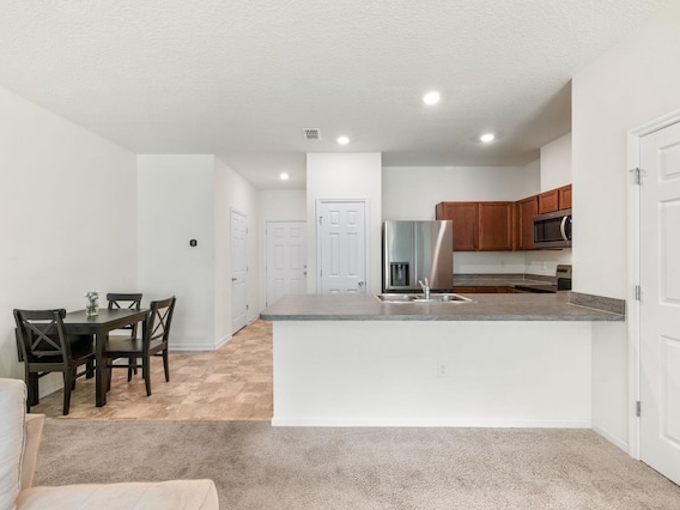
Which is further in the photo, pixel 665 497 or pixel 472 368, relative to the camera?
pixel 472 368

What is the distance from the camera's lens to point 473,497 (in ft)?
6.27

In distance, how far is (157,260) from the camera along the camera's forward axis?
16.0 ft

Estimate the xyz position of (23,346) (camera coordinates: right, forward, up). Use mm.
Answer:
(-2554, 2852, -739)

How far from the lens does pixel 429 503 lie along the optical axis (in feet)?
6.10

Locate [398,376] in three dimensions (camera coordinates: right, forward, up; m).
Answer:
(0.43, 2.72, -0.91)

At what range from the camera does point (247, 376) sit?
3918 millimetres

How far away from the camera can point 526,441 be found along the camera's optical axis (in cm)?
250

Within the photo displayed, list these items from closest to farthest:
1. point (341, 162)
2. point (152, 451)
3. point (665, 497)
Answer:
point (665, 497) < point (152, 451) < point (341, 162)

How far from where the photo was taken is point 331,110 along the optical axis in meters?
3.39

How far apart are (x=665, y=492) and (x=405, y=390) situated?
1.47 meters

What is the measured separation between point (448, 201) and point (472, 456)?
3872 mm

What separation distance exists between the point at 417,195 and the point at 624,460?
4035 mm

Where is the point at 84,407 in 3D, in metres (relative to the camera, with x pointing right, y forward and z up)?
(-2.22, 3.08, -1.32)

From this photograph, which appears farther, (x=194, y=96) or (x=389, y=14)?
(x=194, y=96)

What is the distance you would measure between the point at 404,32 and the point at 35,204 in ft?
11.3

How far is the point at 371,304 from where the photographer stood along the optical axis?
113 inches

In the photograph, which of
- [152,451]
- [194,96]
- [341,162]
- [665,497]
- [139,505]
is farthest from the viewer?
[341,162]

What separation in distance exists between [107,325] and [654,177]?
4.06 metres

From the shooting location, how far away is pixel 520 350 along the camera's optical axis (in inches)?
107

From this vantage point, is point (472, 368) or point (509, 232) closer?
point (472, 368)

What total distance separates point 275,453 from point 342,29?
8.82ft

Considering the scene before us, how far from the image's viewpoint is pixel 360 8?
2.01m
